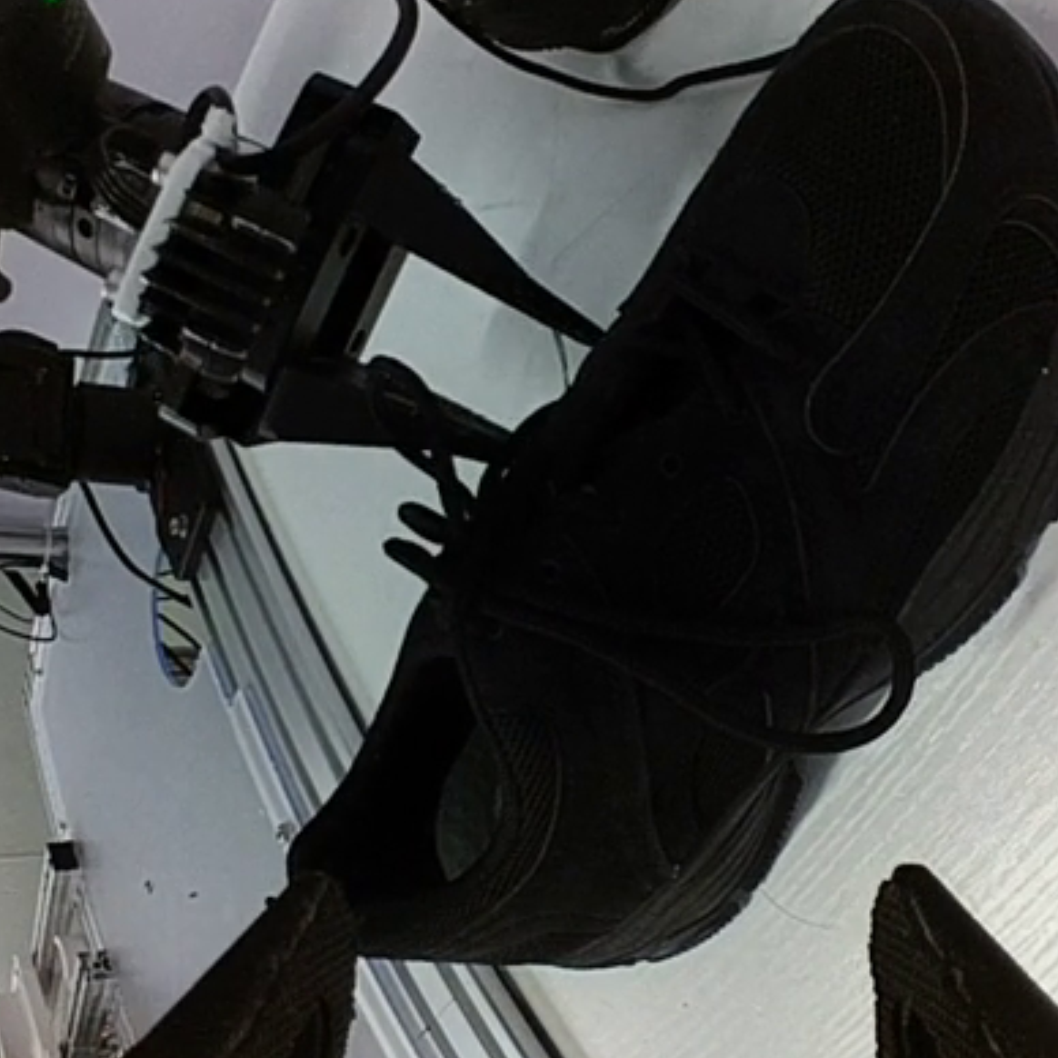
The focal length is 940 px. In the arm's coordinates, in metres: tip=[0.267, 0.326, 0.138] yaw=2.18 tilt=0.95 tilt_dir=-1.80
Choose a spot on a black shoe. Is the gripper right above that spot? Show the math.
Black shoe: pixel (805, 467)
Where the gripper would land: (1043, 741)
Offset right in the picture ≈ -0.024 m
Offset up in the picture ≈ 0.060 m
Picture right, in the arm's axes = (cos(yaw), sin(yaw)) = (cos(2.18), sin(2.18)) = (-0.572, 0.820)
Picture up, in the arm's axes = (-sin(yaw), cos(yaw)) = (-0.820, -0.572)
Move = offset right × picture right + offset up × picture up = -0.024 × (-0.572, 0.820) + 0.060 × (-0.820, -0.572) = (-0.035, -0.054) m
New position = tip + move = (0.267, 0.326) + (-0.035, -0.054) = (0.232, 0.272) m
Length of the move = √((-0.035)² + (-0.054)²) = 0.064 m
Lined up (within 0.02 m)? 0.064 ≥ 0.02, so no
